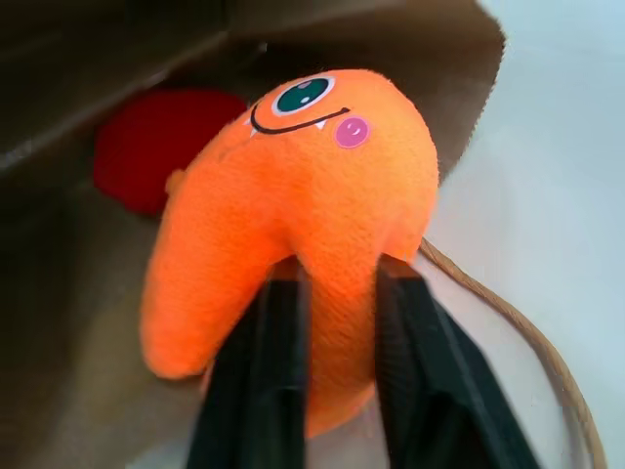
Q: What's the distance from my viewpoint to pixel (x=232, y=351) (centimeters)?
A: 7 centimeters.
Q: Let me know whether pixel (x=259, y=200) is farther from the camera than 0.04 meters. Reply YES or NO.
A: YES.
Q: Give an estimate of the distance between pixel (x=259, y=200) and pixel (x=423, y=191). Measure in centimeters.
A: 4 centimeters.
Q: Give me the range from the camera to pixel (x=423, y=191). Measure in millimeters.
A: 101 millimeters.
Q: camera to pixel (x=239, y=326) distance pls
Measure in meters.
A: 0.07 meters.
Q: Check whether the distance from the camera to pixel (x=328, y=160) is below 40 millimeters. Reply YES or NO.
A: NO.
